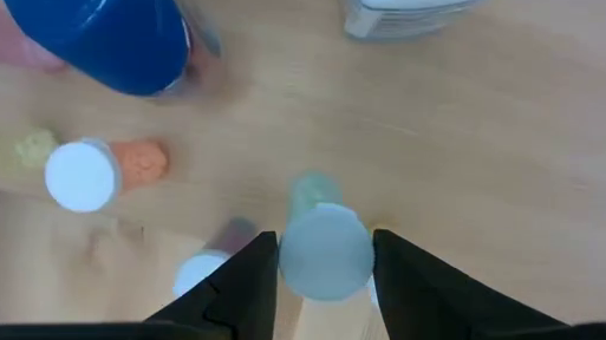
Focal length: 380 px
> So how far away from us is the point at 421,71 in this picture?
0.189m
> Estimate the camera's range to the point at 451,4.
0.133m
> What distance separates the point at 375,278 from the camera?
0.103m
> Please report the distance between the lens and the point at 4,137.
0.196m
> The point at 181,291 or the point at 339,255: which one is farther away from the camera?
the point at 181,291
